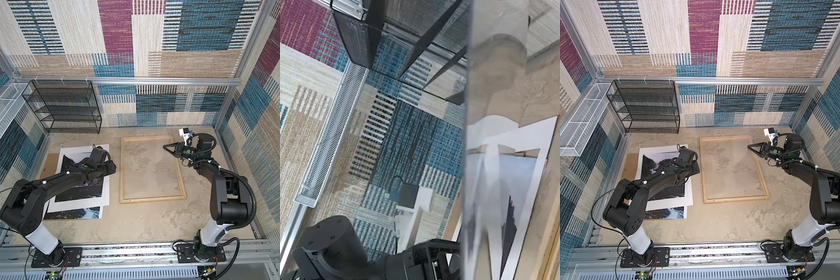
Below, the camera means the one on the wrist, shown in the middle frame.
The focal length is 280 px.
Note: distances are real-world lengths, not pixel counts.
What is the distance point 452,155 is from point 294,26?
54.4 cm

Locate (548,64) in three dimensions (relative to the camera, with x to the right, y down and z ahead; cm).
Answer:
(25.8, -13.9, 54.8)

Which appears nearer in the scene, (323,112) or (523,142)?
(523,142)

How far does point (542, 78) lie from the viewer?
551mm

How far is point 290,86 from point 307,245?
59.4cm

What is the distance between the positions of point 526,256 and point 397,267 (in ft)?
0.624

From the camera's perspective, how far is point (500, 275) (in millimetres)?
432

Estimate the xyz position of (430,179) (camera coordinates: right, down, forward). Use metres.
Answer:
(0.038, 0.121, 0.891)

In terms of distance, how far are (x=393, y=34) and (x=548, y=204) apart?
0.591m

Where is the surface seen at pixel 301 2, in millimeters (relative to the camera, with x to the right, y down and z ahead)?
(-302, -333, 856)

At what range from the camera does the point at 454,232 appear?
0.712 m

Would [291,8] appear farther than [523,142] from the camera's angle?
Yes

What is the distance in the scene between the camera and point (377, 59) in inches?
34.52

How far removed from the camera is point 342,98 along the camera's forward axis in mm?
842

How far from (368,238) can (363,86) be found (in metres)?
0.419

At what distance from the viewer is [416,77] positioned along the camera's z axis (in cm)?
88.1

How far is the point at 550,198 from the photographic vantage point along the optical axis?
383mm

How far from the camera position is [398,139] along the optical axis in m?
0.880

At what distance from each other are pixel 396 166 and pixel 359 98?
0.213 m

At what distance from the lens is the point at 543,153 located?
17.37 inches
